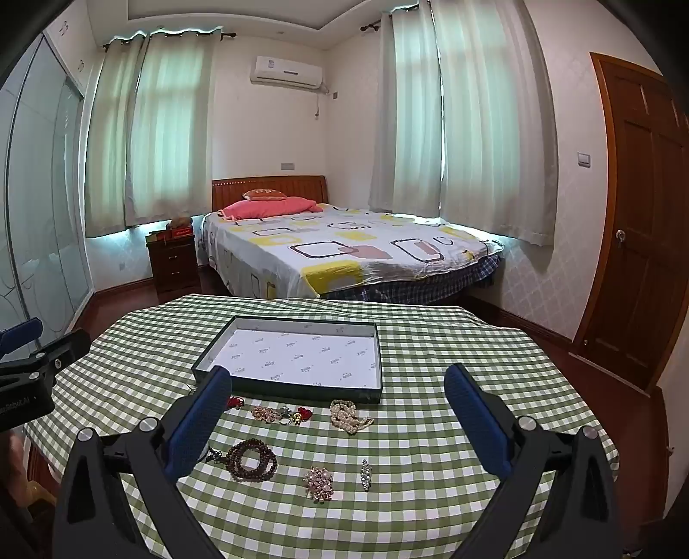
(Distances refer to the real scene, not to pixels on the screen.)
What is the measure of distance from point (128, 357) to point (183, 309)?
0.251 m

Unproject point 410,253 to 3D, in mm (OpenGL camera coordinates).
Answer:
(342, 190, -1159)

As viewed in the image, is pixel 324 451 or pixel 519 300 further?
pixel 519 300

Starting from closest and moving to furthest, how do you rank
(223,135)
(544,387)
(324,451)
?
1. (324,451)
2. (544,387)
3. (223,135)

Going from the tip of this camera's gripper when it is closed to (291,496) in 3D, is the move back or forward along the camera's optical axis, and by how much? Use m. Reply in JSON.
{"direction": "forward", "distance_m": 0.115}

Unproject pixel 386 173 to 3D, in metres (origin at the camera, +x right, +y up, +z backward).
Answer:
(0.455, 1.086, -2.147)

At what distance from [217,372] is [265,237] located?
125.3 centimetres

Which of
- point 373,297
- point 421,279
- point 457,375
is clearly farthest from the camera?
point 421,279

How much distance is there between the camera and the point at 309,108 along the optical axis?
2604 mm

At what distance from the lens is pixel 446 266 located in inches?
47.34

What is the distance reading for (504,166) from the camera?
1.292 metres

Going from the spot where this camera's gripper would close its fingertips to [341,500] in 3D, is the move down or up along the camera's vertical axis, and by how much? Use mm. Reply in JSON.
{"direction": "down", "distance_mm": 204}

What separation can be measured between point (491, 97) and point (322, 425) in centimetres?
198.5

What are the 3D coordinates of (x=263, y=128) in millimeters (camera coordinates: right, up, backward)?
(-795, 1855, -2430)

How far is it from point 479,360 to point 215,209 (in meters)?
2.601

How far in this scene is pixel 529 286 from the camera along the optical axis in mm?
1421

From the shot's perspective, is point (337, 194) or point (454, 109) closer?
point (454, 109)

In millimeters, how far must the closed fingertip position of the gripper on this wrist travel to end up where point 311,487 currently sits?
233

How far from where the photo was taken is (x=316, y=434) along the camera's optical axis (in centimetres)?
34.0

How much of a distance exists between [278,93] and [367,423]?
328.0 centimetres

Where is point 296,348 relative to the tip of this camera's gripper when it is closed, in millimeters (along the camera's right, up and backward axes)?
(-83, -74, -407)

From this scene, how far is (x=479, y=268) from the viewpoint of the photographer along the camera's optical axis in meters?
1.400

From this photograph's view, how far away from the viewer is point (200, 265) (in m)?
2.456

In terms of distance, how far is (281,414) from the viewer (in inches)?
14.46

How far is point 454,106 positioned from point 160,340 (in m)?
2.172

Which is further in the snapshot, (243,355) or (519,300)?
(519,300)

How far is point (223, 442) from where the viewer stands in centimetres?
31.1
